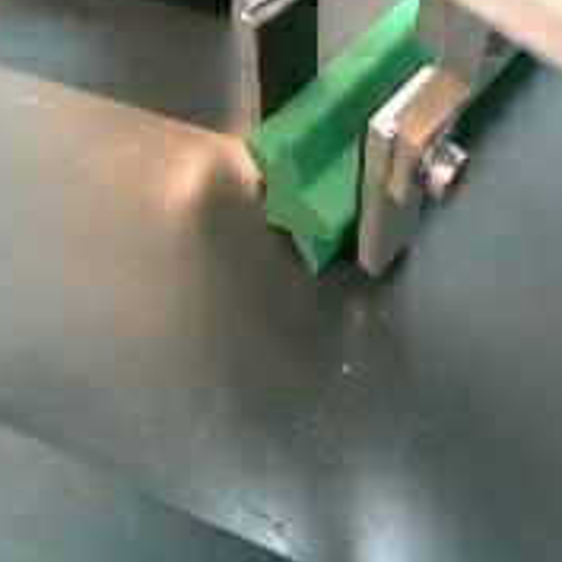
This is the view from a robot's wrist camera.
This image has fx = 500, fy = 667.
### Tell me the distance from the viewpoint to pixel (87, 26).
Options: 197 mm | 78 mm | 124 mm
197 mm

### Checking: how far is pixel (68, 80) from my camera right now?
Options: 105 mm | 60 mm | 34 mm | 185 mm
185 mm

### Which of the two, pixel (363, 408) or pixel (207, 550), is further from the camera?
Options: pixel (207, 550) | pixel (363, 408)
pixel (363, 408)

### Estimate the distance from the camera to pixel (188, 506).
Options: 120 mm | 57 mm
120 mm

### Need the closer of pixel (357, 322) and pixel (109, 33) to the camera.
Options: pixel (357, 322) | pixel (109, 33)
pixel (357, 322)

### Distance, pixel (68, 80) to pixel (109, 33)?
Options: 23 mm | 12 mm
23 mm

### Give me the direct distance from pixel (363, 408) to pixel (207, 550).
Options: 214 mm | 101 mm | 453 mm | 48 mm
48 mm

